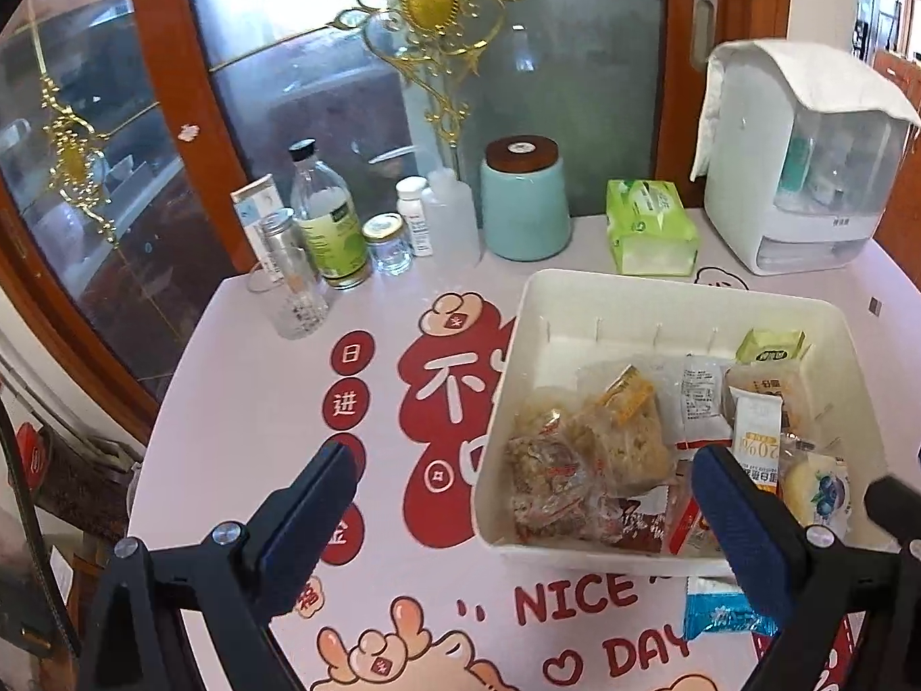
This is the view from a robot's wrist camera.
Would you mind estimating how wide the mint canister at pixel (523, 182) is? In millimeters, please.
I'd say 101 millimeters.
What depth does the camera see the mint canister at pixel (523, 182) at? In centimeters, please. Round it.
It's roughly 44 centimeters from the lens.
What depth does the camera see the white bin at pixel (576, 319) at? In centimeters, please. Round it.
Close to 41 centimeters.
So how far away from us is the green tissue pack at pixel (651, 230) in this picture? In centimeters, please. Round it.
The camera is 45 centimeters from the green tissue pack at pixel (651, 230).
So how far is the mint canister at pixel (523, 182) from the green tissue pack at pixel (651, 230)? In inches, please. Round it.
Looks like 6 inches.
